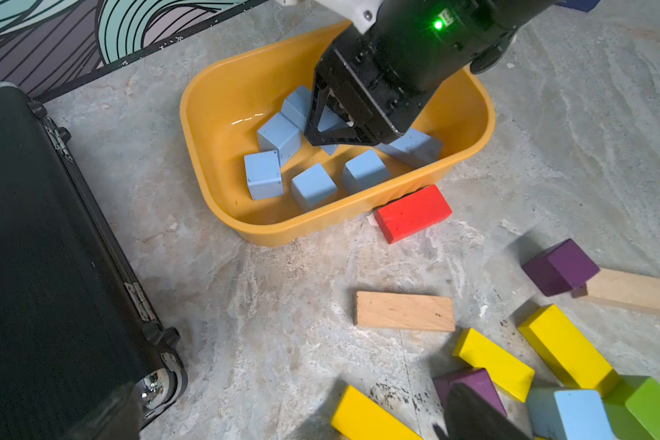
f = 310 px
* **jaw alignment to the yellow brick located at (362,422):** 5.0 centimeters right, 12.8 centimeters down
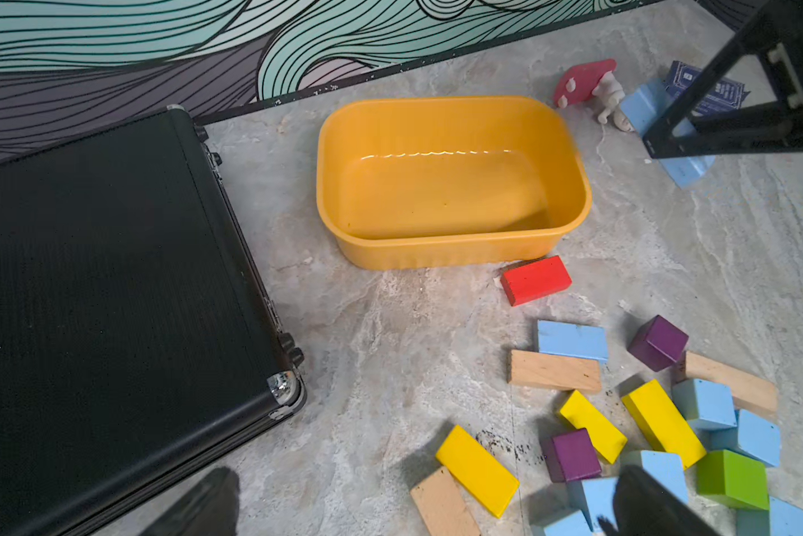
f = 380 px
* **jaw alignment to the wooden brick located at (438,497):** 0.9 centimeters right, 16.0 centimeters down
